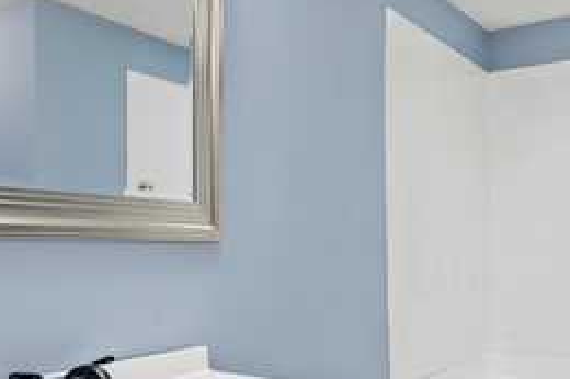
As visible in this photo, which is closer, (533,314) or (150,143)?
(150,143)

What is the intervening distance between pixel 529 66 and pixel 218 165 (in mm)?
2419

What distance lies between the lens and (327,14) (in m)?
2.46

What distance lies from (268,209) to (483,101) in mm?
2054

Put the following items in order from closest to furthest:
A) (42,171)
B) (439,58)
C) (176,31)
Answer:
(42,171)
(176,31)
(439,58)

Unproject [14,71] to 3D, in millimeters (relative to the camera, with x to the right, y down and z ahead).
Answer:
(-575, -246, 1474)

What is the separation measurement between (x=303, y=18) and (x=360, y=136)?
51 centimetres

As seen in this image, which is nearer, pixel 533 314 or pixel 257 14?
pixel 257 14

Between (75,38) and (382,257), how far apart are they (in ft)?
5.01

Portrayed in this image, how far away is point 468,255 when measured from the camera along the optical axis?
3423 mm

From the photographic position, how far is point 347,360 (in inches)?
95.7

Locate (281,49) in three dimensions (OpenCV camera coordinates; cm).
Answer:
(-1, -45, 223)

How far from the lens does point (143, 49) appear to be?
70.1 inches

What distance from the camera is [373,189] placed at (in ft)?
8.74

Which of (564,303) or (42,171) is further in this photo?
(564,303)

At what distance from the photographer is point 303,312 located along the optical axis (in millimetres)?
2239

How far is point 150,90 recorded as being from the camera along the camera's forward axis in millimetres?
1770

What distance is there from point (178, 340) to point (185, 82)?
70 cm

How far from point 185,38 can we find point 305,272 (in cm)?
87

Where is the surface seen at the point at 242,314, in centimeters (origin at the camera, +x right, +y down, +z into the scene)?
(-13, 38, 200)

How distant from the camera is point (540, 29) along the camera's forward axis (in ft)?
12.1

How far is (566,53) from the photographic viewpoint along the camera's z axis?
11.7ft

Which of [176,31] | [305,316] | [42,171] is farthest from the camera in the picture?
[305,316]
